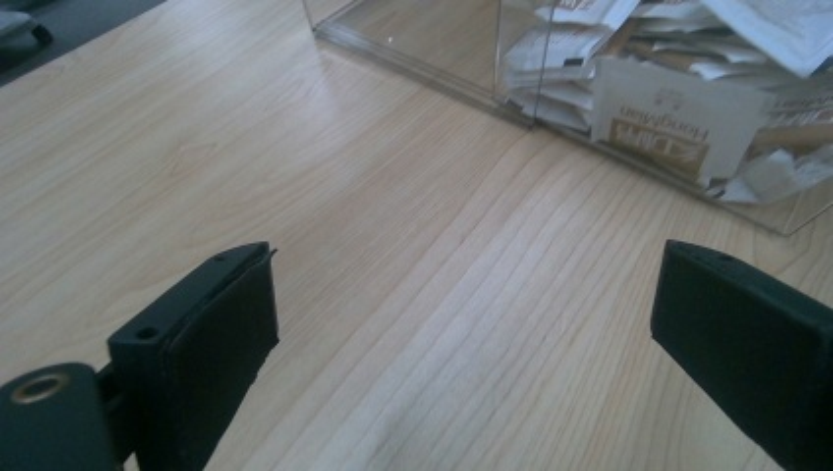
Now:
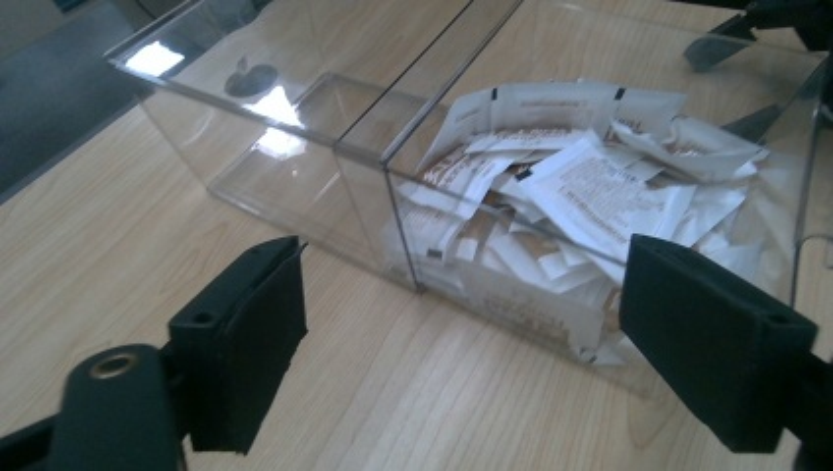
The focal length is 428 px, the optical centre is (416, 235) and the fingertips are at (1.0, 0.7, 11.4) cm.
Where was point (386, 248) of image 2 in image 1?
[510, 71]
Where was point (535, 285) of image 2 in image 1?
[692, 80]
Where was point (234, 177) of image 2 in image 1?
[353, 15]
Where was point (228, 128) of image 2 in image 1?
out of view
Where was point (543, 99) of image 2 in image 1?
out of view
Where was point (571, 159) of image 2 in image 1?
out of view
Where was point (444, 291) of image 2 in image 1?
[563, 125]
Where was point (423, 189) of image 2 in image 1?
[560, 11]
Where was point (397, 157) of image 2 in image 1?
out of view
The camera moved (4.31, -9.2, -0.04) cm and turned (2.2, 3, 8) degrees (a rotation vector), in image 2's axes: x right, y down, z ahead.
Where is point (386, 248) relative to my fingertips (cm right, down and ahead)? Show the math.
Match in image 1: (510, 71)
Lens distortion: small
With the camera's turn undone = (510, 71) rotated by (-2.2, -3, -8) degrees = (464, 81)
Parallax in y = 81 − 248 = -167 px
Pixels from centre = 81 − 235 = -154 px
Depth = (focal length × move down − pixels from centre × move ahead) ÷ parallax = (428 × (-9.2) − (-154) × (-0.04)) ÷ (-167) = (-3937.6 − 6.16) ÷ (-167) = -3943.76 ÷ (-167) = 23.6 cm
Right of the camera = (x − centre x) × depth ÷ focal length = (386 − 416) × 23.6 ÷ 428 = -1.7 cm
Down from the camera = (y − centre y) × depth ÷ focal length = (248 − 235) × 23.6 ÷ 428 = 0.7 cm
Offset = (right, down, depth) − fingertips = (-1.7, 0.7, 23.6) − (1.0, 0.7, 11.4) = (-2.7, 0.0, 12.2) cm
Would closing now pinch that exact spot? no
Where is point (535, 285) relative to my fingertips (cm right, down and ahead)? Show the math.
Match in image 1: (692, 80)
Lens distortion: small
With the camera's turn undone = (692, 80) rotated by (-2.2, -3, -8) degrees = (636, 69)
Parallax in y = 69 − 285 = -216 px
Pixels from centre = 69 − 235 = -166 px
Depth = (focal length × move down − pixels from centre × move ahead) ÷ parallax = (428 × (-9.2) − (-166) × (-0.04)) ÷ (-216) = (-3937.6 − 6.64) ÷ (-216) = -3944.24 ÷ (-216) = 18.3 cm
Right of the camera = (x − centre x) × depth ÷ focal length = (535 − 416) × 18.3 ÷ 428 = 5.1 cm
Down from the camera = (y − centre y) × depth ÷ focal length = (285 − 235) × 18.3 ÷ 428 = 2.1 cm
Offset = (right, down, depth) − fingertips = (5.1, 2.1, 18.3) − (1.0, 0.7, 11.4) = (4.1, 1.4, 6.9) cm
Would closing now pinch that exact spot? no
